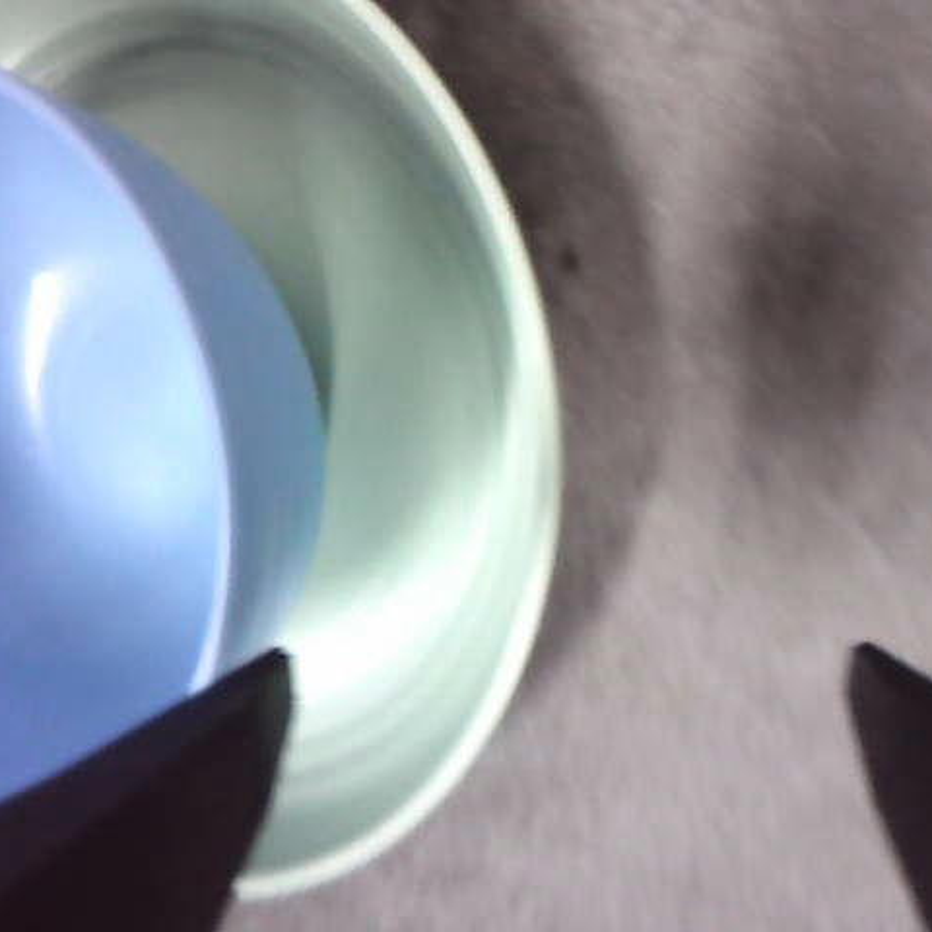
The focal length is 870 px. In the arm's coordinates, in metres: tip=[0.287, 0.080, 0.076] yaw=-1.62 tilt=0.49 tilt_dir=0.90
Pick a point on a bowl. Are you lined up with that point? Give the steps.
Bowl: pixel (49, 445)
Going straight down, the gripper lands at: (677, 593)
Gap right in the image ≈ -0.145 m
Gap up in the image ≈ 0.024 m
Image right, in the arm's axes = (cos(yaw), sin(yaw)) = (cos(-1.62), sin(-1.62)) = (-0.049, -0.999)
Image up, in the arm's axes = (-sin(yaw), cos(yaw)) = (0.999, -0.049)
Move = gap right × image right + gap up × image up = -0.145 × (-0.049, -0.999) + 0.024 × (0.999, -0.049) = (0.031, 0.144) m
Goal = tip + move = (0.287, 0.080) + (0.031, 0.144) = (0.318, 0.224) m
Distance to move = √(0.031² + 0.144²) = 0.147 m
Lined up (within 0.02 m)? 0.147 ≥ 0.02, so no
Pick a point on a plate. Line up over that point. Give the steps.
Plate: pixel (418, 389)
Going straight down, the gripper lands at: (677, 593)
Gap right in the image ≈ -0.056 m
Gap up in the image ≈ 0.038 m
Image right, in the arm's axes = (cos(yaw), sin(yaw)) = (cos(-1.62), sin(-1.62)) = (-0.049, -0.999)
Image up, in the arm's axes = (-sin(yaw), cos(yaw)) = (0.999, -0.049)
Move = gap right × image right + gap up × image up = -0.056 × (-0.049, -0.999) + 0.038 × (0.999, -0.049) = (0.041, 0.054) m
Goal = tip + move = (0.287, 0.080) + (0.041, 0.054) = (0.328, 0.134) m
Distance to move = √(0.041² + 0.054²) = 0.068 m
Lined up already (within 0.02 m)? 0.068 ≥ 0.02, so no
